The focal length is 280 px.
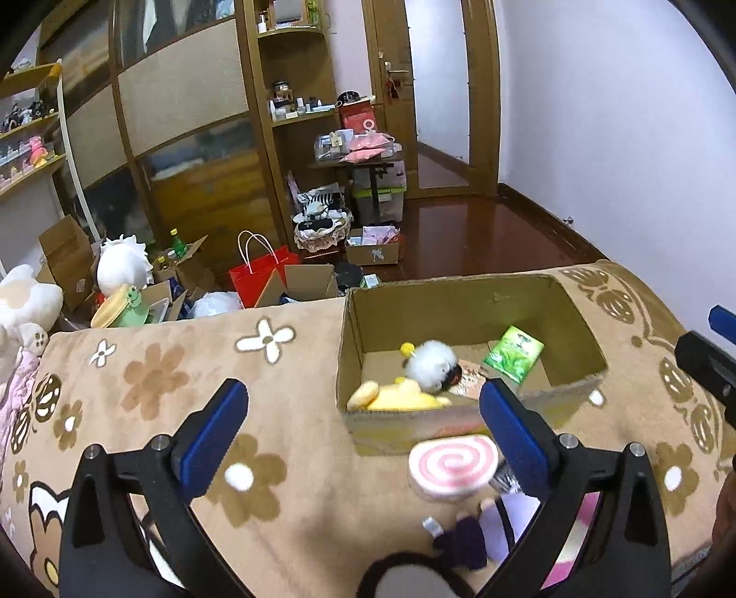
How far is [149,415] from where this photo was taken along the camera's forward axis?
0.302 meters

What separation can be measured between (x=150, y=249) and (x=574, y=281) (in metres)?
1.860

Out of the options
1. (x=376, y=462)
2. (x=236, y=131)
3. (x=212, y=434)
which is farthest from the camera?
(x=236, y=131)

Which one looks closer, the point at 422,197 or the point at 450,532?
the point at 450,532

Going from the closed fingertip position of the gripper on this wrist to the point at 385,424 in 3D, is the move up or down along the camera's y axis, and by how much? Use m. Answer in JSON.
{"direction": "down", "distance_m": 0.060}

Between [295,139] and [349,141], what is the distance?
35.0cm

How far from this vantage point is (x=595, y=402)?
0.248 metres

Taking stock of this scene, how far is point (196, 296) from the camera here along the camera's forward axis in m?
1.014

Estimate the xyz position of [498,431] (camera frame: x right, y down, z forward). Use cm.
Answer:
(4.9, 4.9, 8.9)

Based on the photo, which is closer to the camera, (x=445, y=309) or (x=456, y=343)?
(x=445, y=309)

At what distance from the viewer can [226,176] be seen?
1152 millimetres

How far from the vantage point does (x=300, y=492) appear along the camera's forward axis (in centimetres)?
23.4

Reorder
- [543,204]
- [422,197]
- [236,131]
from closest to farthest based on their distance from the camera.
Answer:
1. [236,131]
2. [543,204]
3. [422,197]

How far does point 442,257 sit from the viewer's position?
136.9cm

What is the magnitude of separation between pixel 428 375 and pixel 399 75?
182.2 cm

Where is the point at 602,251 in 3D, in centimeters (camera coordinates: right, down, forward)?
(124.5, -25.5, 108.4)

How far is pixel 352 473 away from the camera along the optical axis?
0.815ft

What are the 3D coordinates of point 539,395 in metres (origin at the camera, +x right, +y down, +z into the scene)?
(0.135, 0.073, 0.181)

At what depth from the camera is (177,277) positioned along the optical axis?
3.019ft

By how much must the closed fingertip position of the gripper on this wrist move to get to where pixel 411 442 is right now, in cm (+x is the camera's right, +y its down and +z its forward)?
(4.3, 9.5, 10.3)

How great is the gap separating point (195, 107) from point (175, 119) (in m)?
0.111

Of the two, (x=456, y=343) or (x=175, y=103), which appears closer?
(x=456, y=343)

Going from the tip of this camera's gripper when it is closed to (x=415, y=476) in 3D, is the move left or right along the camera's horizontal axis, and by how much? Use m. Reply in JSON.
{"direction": "right", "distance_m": 0.042}

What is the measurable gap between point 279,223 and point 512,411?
52.36 inches

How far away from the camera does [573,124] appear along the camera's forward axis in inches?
39.15

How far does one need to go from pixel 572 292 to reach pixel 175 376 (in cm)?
66.9

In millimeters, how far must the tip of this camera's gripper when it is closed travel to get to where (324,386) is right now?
224
